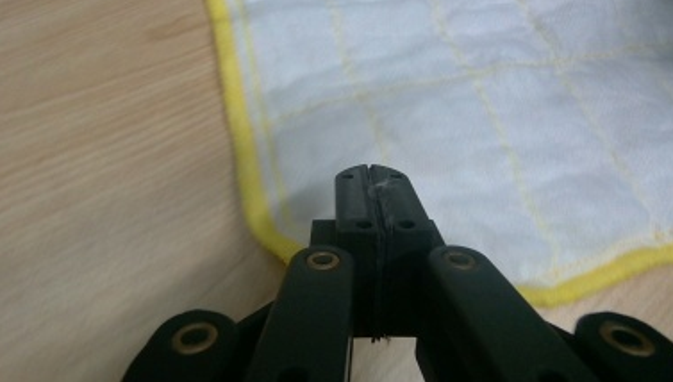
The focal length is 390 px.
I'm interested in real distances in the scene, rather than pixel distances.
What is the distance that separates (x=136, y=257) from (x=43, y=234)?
0.029 m

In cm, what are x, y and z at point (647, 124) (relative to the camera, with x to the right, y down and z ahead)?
(13.0, -2.8, 16.2)

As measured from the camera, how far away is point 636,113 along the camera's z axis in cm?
16.4

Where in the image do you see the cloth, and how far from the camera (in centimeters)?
(490,106), 15.5 centimeters

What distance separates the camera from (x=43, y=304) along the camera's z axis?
0.108 metres

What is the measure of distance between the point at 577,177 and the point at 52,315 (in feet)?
0.591

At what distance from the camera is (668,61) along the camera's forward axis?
0.583ft

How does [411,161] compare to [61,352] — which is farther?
[411,161]

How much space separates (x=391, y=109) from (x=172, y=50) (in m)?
0.086

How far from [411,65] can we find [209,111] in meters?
0.082

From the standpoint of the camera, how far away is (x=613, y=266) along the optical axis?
135 millimetres

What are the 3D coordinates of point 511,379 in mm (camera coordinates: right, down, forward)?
(22, 23, 48)

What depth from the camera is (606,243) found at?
138 millimetres

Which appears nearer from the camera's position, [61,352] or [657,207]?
[61,352]

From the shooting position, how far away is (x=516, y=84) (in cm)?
16.1

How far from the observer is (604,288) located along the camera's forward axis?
5.18 inches

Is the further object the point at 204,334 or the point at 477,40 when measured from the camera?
the point at 477,40

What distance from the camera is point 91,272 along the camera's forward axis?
11.3 centimetres
